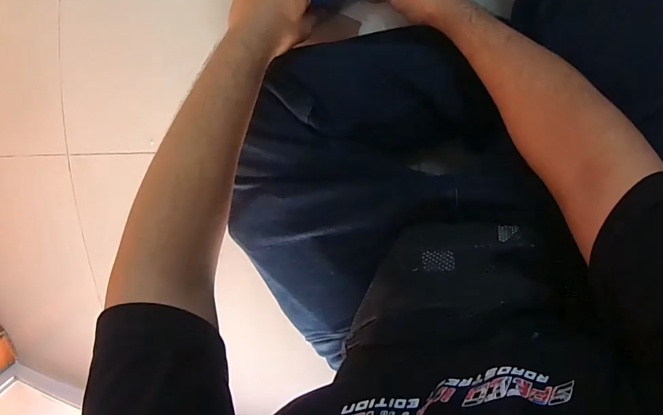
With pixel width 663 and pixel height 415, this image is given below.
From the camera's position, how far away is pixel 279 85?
0.404 metres

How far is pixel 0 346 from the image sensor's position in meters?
0.951

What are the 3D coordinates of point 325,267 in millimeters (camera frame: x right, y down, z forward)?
(-6, 61, 423)

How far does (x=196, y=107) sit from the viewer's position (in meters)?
0.325

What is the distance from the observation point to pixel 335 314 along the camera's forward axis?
1.438 ft

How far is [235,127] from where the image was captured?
33.3 cm

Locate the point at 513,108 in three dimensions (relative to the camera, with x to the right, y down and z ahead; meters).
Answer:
(0.153, -0.080, 0.319)

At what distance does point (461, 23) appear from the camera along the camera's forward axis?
0.363m

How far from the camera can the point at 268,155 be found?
410 millimetres

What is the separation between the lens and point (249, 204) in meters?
0.426

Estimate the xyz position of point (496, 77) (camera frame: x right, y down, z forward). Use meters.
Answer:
(0.146, -0.113, 0.336)

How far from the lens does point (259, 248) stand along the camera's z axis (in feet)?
1.440
